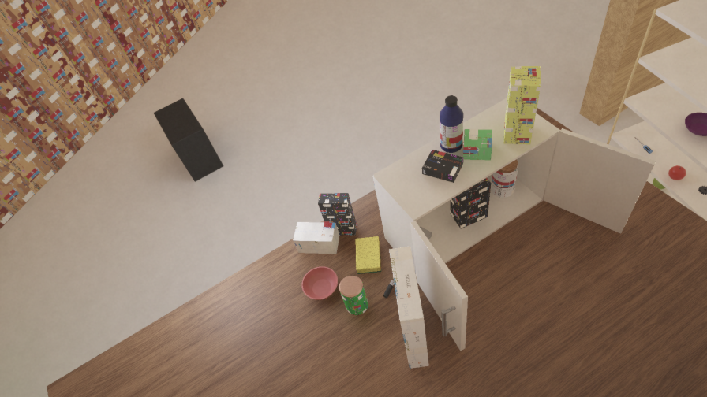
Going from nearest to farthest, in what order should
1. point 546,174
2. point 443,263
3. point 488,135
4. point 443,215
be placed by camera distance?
point 443,263
point 488,135
point 546,174
point 443,215

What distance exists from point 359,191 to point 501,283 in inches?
59.80

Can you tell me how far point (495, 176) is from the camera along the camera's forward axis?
59.01 inches

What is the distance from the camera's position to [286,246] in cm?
158.4

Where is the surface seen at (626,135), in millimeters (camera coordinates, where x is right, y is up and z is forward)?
(1242, 286, 2208)

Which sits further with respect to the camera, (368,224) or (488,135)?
(368,224)

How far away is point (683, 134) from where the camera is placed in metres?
1.900

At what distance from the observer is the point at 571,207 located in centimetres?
147.5

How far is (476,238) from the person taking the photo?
1.481 metres

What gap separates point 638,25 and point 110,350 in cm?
264.2

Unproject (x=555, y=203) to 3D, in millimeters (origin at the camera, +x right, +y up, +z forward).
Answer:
(629, -16, 1507)

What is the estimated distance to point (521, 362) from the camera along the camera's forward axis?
1.243 m

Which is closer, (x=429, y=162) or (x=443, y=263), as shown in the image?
(x=443, y=263)

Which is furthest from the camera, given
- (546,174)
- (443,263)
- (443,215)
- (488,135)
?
(443,215)

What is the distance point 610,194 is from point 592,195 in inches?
2.10

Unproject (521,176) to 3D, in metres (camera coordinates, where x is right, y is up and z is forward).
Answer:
(0.544, 0.070, 1.564)

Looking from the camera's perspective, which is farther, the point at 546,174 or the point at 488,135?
the point at 546,174

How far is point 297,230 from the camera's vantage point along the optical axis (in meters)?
1.526

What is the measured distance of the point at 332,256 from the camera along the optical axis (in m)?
1.533

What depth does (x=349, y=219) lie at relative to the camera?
1500mm

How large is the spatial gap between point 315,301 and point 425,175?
1.661ft

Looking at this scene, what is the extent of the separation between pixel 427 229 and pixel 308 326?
47.2 cm

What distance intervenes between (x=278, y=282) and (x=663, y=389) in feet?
3.447
